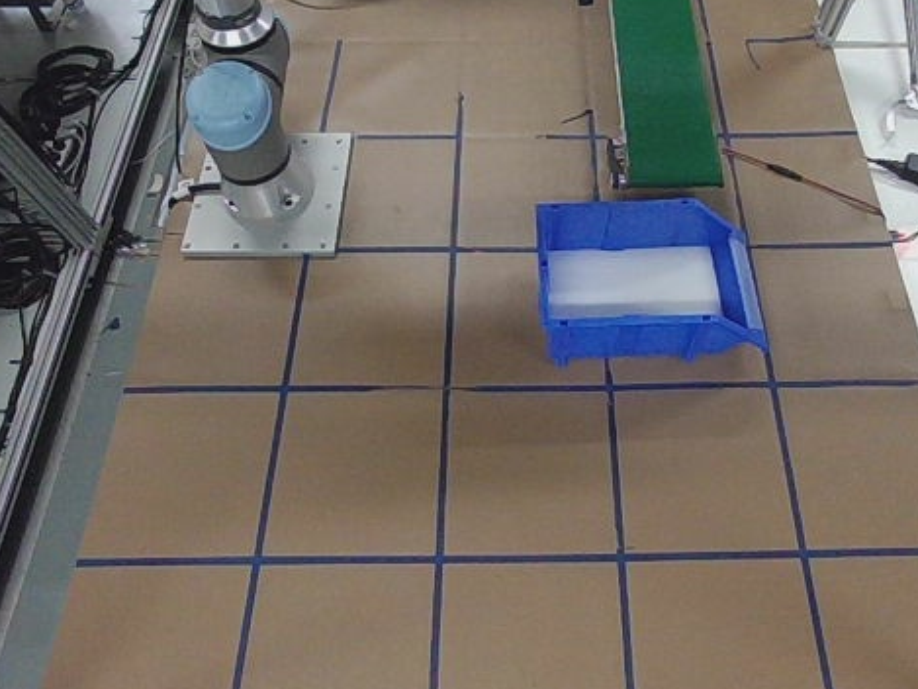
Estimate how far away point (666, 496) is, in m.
0.98
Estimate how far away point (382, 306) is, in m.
1.13
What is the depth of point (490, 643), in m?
0.90
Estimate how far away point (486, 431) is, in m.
1.03
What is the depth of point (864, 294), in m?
1.13
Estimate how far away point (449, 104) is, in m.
1.34
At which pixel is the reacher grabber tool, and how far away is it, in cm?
(915, 98), 142.0 cm
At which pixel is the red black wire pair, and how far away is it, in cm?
(780, 171), 125.3 cm
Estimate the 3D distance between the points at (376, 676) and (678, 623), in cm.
37.7
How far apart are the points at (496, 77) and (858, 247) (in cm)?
71.0
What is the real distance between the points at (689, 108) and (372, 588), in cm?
89.3
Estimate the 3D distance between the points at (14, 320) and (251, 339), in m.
1.17
